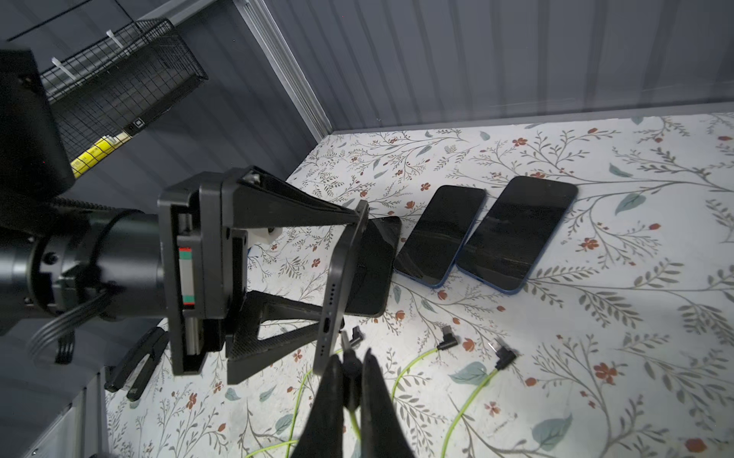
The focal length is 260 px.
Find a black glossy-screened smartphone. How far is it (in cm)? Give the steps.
Pixel: (373, 272)
Edge pixels: (363, 316), (387, 217)
Size in pixels = √((387 − 363)² + (316 − 217)²) = 102 px
True size ≈ 14.5 cm
Distance from the camera = focal length × true size ÷ size in pixels = 260 × 14.5 ÷ 102 = 37.0 cm
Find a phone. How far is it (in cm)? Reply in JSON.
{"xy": [500, 253], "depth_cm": 28.4}
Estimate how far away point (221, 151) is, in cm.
61.5
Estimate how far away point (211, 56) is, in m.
0.575
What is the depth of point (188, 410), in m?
0.351
